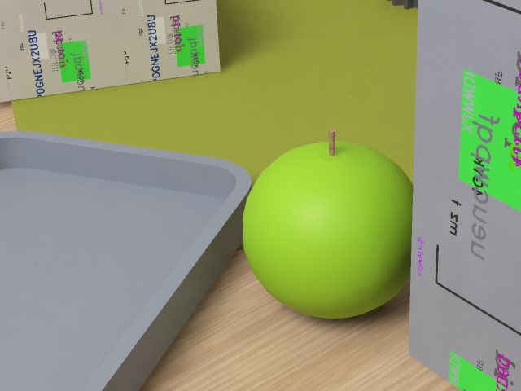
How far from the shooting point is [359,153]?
45.4cm

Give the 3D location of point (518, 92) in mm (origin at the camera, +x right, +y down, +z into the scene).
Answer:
(76, -30, 357)

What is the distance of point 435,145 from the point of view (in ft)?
1.301

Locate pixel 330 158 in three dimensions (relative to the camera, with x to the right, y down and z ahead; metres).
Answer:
(0.026, -0.014, 0.449)

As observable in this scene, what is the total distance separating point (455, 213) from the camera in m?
0.400

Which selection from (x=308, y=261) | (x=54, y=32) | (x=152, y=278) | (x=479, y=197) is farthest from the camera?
(x=54, y=32)

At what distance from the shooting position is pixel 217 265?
494mm

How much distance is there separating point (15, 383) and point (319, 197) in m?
0.128

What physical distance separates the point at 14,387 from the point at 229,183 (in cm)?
14.6

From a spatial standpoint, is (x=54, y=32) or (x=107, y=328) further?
(x=54, y=32)

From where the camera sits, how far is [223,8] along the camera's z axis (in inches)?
29.69

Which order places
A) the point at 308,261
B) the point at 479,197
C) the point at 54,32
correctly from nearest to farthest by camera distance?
1. the point at 479,197
2. the point at 308,261
3. the point at 54,32

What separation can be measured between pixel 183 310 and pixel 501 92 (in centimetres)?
16.3

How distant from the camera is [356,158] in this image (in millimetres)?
450

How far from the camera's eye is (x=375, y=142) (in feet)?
1.941

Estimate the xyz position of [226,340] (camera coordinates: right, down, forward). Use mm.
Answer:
(-13, 56, 462)

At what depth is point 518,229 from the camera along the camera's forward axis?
1.238 feet

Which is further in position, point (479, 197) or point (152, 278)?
point (152, 278)

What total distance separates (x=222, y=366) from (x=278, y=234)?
5.4 centimetres

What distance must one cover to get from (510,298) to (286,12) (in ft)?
1.269

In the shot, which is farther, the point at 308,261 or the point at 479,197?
the point at 308,261

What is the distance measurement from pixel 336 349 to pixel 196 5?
25.8cm

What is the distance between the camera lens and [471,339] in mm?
415
